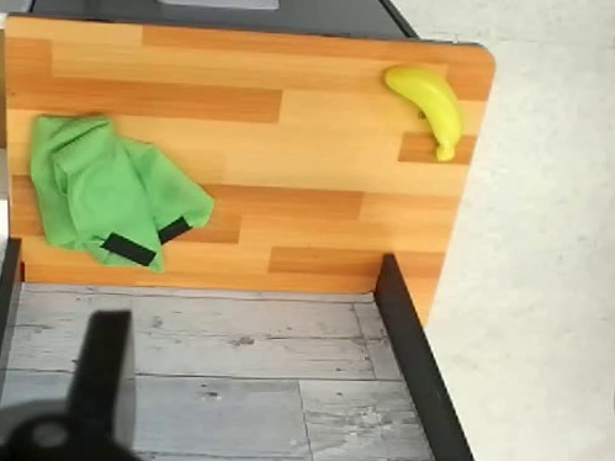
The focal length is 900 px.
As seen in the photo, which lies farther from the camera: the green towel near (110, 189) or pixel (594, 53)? Pixel (594, 53).
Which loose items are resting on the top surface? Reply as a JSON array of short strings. ["green cloth", "yellow banana"]
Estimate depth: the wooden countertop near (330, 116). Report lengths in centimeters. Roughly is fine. 74 cm.
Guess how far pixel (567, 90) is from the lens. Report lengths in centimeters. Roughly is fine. 138 cm.
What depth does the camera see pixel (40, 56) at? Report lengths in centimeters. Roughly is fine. 68 cm.
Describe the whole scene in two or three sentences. A wood-patterned surface in orange and tan tones holds a crumpled green cloth with black patches on the left and a yellow banana on the right. Below it is a grey, plank-patterned area bordered by black edges, with a blurry dark part of what is probably the gripper at the lower left. A pale, speckled floor is visible on the right.
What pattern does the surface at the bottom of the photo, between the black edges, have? Greyish weathered wood planks
